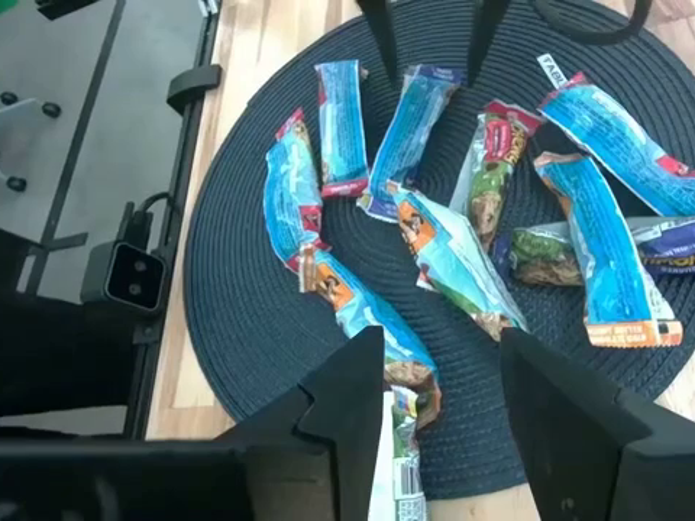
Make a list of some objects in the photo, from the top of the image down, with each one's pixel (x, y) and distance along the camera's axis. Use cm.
- granola bar wrapper: [427, 90]; 32.9 cm
- granola bar wrapper: [503, 132]; 29.1 cm
- granola bar wrapper: [345, 170]; 32.4 cm
- granola bar wrapper: [291, 194]; 33.0 cm
- granola bar wrapper: [451, 259]; 25.3 cm
- black electronic device: [120, 271]; 32.8 cm
- granola bar wrapper: [624, 307]; 20.9 cm
- granola bar wrapper: [409, 363]; 24.9 cm
- granola bar wrapper: [397, 492]; 22.2 cm

